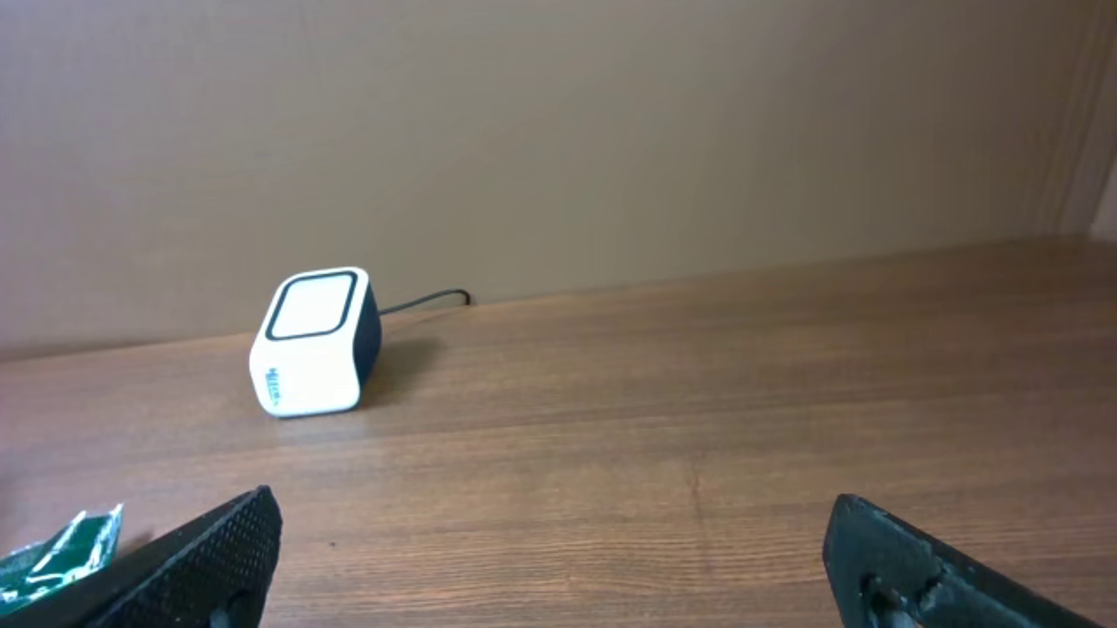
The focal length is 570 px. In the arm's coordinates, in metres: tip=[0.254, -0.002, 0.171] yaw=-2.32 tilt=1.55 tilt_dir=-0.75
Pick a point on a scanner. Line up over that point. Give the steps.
Scanner: at (315, 341)
Where the gripper would land: below the image
Offset right in the image ≈ -0.215 m
Offset up in the image ≈ 0.335 m
Image right, in the arm's axes = (cos(yaw), sin(yaw)) = (cos(-2.32), sin(-2.32)) = (-0.681, -0.732)
Image up, in the arm's axes = (-sin(yaw), cos(yaw)) = (0.732, -0.681)
Move = offset right · image right + offset up · image up = -0.215 · (-0.681, -0.732) + 0.335 · (0.732, -0.681) = (0.392, -0.071) m
Target = tip + move = (0.254, -0.002) + (0.392, -0.071) = (0.646, -0.073) m
Distance to move = √(0.392² + (-0.071)²) = 0.398 m
Lined up before moving (within 0.02 m)? 0.398 ≥ 0.02, so no
